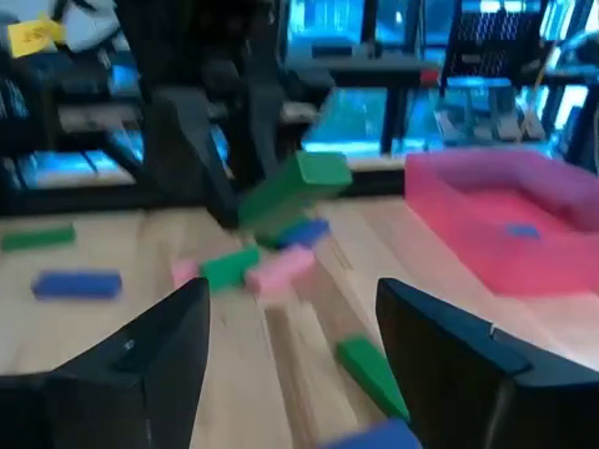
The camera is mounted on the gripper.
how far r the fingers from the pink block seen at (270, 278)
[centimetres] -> It's 27.3 centimetres.
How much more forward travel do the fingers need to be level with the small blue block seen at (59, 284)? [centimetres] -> Looks like 22.9 centimetres.
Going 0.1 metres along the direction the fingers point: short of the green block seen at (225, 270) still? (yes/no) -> yes
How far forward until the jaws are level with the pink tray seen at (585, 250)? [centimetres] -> Something like 22.3 centimetres.
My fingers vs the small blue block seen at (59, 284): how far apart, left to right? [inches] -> Roughly 7.8 inches left for the small blue block seen at (59, 284).
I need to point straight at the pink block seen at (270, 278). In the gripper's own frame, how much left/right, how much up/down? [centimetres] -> The sideways and vertical offset from the gripper's axis to the pink block seen at (270, 278) is 0.8 centimetres left and 12.5 centimetres down.
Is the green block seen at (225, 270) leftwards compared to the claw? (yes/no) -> yes
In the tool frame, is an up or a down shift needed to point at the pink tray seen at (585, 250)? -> In the gripper's own frame, the vertical direction toward the pink tray seen at (585, 250) is down.
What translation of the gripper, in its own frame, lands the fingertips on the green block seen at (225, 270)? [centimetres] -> Using the gripper's own axes, the move from the fingertips to the green block seen at (225, 270) is 5.0 centimetres left, 11.8 centimetres down and 24.6 centimetres forward.
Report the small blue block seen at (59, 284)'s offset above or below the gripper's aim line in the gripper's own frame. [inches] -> The TCP, moving up or down in the tool frame to center on the small blue block seen at (59, 284), needs to go 4.9 inches down.
